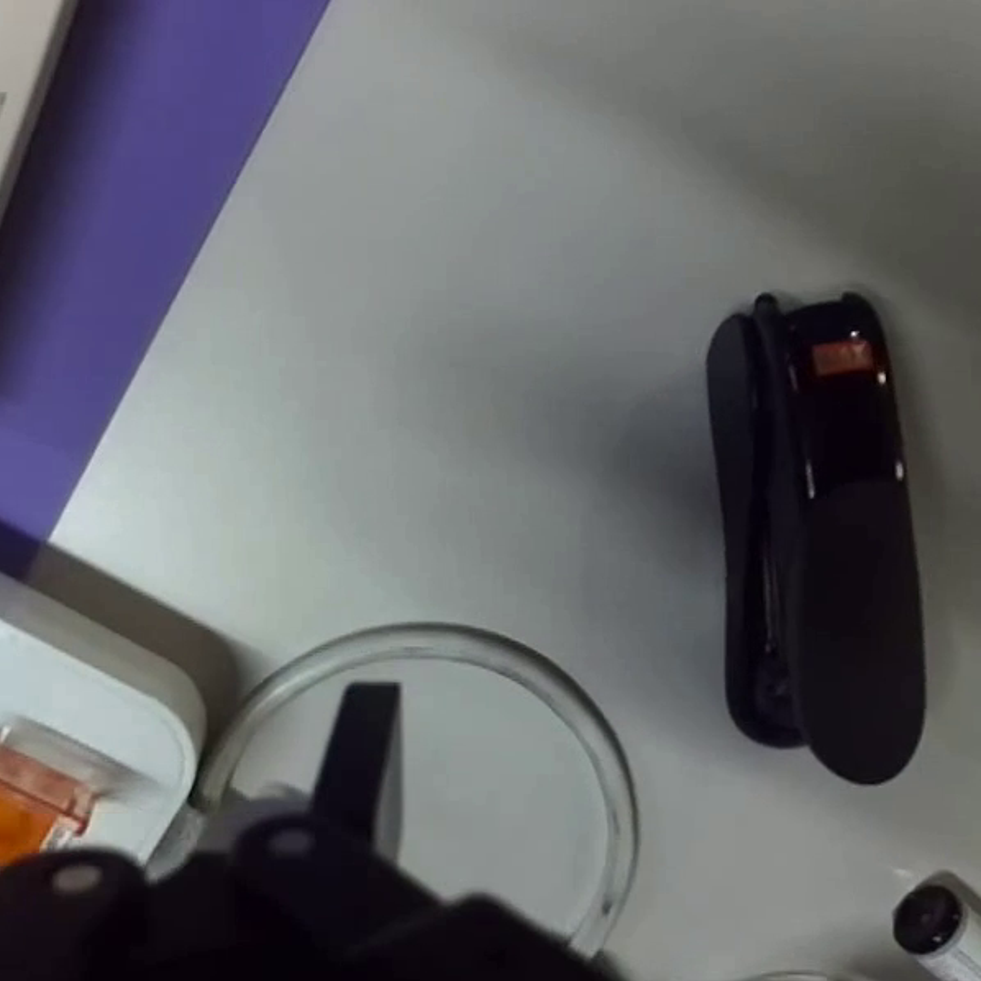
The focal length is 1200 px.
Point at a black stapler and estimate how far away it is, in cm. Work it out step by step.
Position in the image: (822, 579)
Edges: (803, 308), (830, 770)
Apparent span = sqrt((830 - 803)^2 + (770 - 308)^2) = 463 px
True span: about 12.0 cm
Depth = focal length * true span / apparent span = 1200 * 12.0 / 463 = 31.1 cm
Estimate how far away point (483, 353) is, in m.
0.33
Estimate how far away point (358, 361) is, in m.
0.32
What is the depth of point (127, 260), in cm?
30.8
